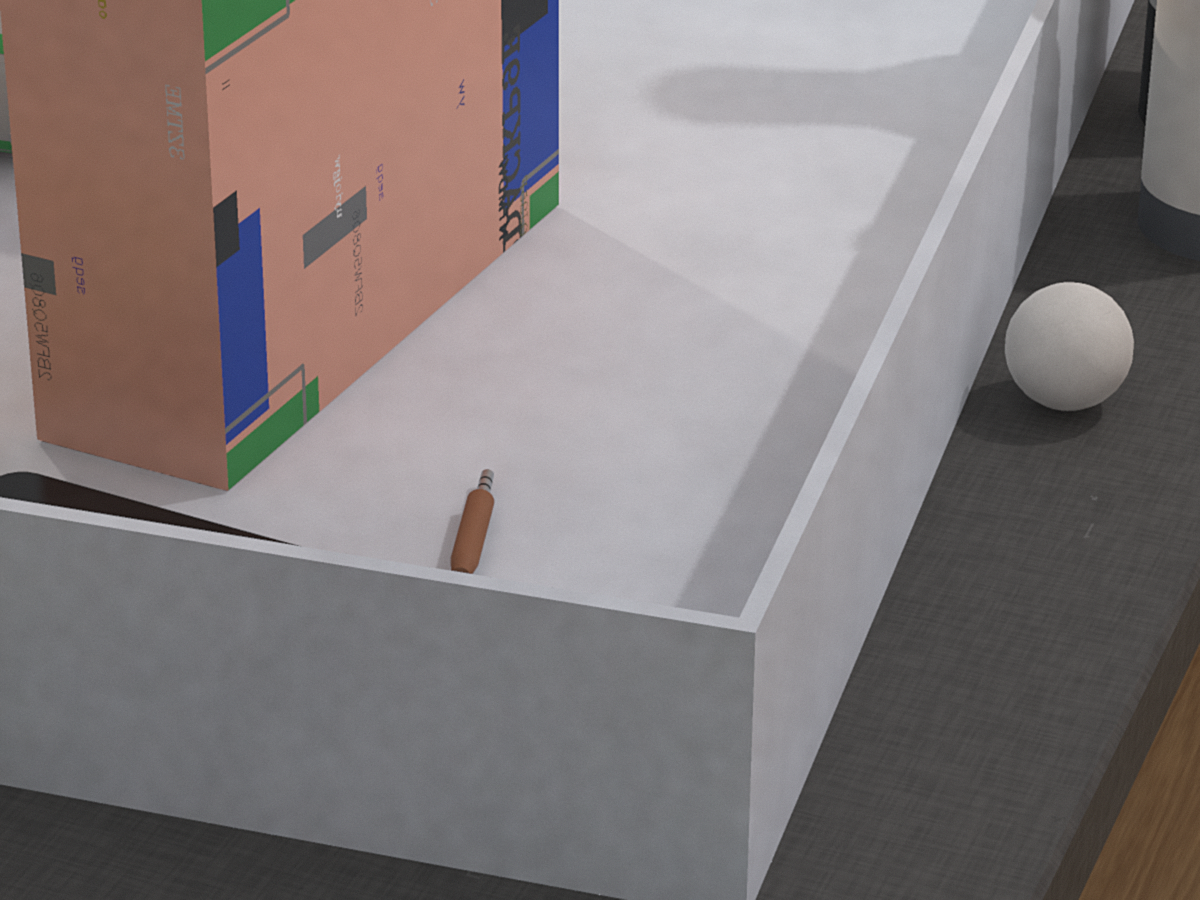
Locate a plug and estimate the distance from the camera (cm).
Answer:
(473, 526), 89.0 cm

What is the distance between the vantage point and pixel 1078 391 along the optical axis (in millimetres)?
948

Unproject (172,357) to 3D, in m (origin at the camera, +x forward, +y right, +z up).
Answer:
(0.905, -0.110, 0.024)

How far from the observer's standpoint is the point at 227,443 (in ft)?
2.988

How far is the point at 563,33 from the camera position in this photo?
1181 mm

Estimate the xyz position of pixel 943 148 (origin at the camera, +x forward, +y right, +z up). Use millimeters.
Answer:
(1104, 108, 95)

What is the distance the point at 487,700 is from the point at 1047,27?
0.350 meters

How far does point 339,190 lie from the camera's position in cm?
93.5

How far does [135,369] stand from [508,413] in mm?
106

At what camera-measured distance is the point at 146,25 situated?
0.859 meters

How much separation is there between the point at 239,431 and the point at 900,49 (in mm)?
346

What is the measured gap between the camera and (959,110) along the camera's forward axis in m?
1.129

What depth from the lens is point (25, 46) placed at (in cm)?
88.0

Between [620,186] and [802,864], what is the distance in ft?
1.130

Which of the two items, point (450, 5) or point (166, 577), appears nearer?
point (166, 577)

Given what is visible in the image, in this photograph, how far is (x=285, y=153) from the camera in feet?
2.965

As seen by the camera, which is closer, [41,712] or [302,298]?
[41,712]

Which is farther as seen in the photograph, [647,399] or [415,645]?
[647,399]
